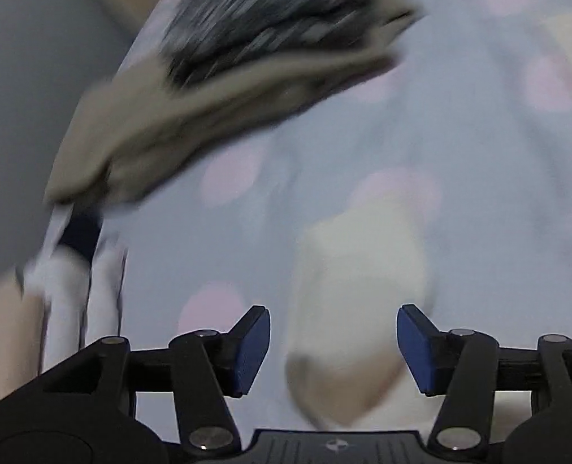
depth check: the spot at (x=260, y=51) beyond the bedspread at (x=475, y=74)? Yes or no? yes
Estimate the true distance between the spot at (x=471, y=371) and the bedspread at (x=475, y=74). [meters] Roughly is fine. It comes to 0.33 m.
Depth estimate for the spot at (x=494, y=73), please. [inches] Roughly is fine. Maybe 13 in.
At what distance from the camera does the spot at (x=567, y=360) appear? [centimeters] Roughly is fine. Depth: 8 cm.
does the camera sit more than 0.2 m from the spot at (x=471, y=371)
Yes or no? no
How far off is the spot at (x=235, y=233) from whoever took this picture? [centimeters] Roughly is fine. The depth is 38 cm.
